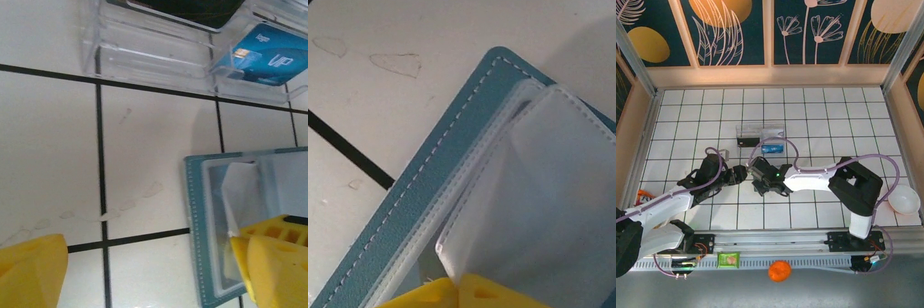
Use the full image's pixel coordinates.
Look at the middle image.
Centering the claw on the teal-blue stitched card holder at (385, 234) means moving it 1.9 cm left and 1.2 cm up.
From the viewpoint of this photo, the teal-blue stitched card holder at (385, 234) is 9.8 cm away.
